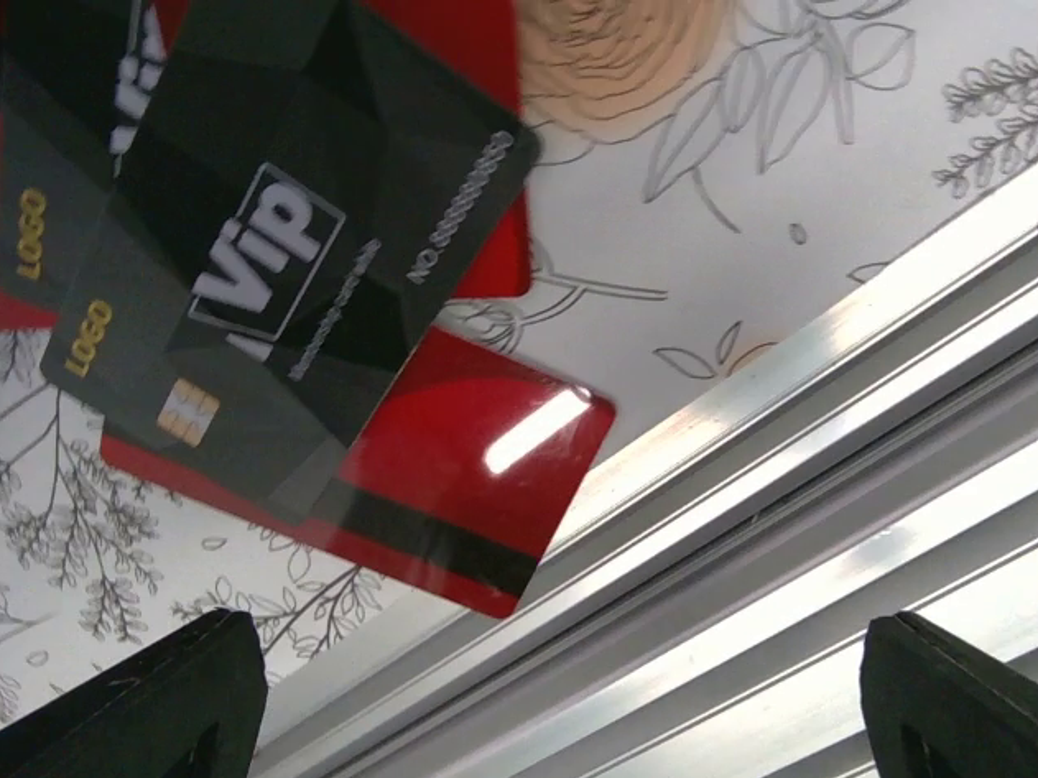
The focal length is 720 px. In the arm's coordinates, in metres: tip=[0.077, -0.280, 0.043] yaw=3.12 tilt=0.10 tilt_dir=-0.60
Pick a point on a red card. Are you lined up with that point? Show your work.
Red card: at (440, 509)
Where the gripper would land: (583, 501)
Offset right in the picture ≈ -0.028 m
Offset up in the picture ≈ -0.003 m
Picture right, in the arm's axes = (cos(yaw), sin(yaw)) = (cos(3.12), sin(3.12)) = (-1.000, 0.022)
Picture up, in the arm's axes = (-sin(yaw), cos(yaw)) = (-0.022, -1.000)
Move = offset right × picture right + offset up × picture up = -0.028 × (-1.000, 0.022) + (-0.003) × (-0.022, -1.000) = (0.028, 0.002) m
New position = tip + move = (0.077, -0.280) + (0.028, 0.002) = (0.105, -0.278) m
Length of the move = √(0.028² + 0.002²) = 0.028 m
Lined up (within 0.02 m)? 0.028 ≥ 0.02, so no
